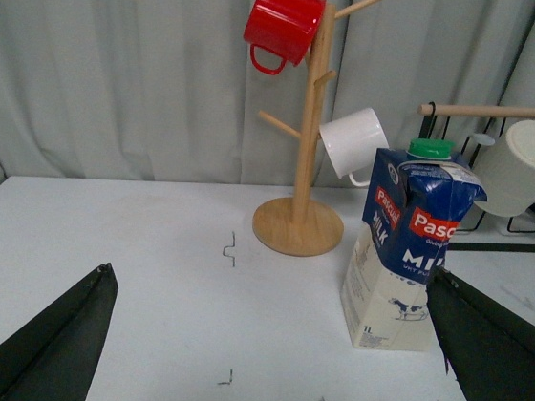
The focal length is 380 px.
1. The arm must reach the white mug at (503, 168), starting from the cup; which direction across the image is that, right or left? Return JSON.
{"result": "right"}
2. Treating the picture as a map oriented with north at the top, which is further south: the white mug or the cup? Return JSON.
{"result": "the white mug"}
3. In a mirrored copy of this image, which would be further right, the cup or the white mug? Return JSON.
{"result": "the cup"}
